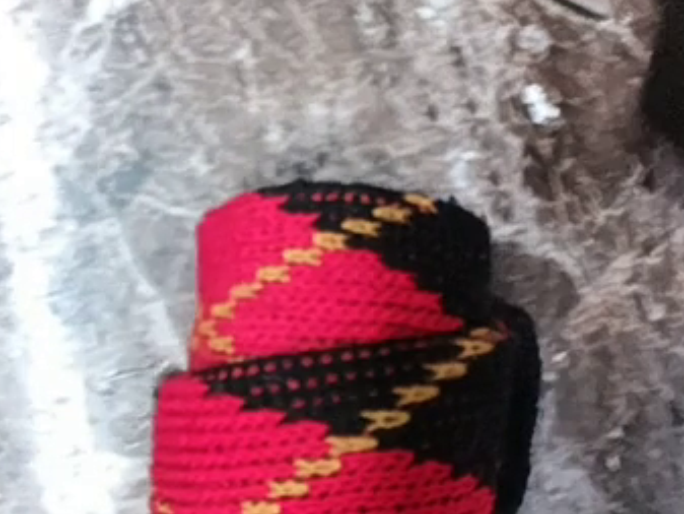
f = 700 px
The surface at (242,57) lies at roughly 10.1 centimeters from the camera.
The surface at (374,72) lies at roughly 10.3 centimeters from the camera.
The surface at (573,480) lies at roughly 10.4 centimeters from the camera.
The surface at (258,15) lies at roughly 10.1 centimeters from the camera.
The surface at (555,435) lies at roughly 10.4 centimeters from the camera.
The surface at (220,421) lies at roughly 6.3 centimeters from the camera.
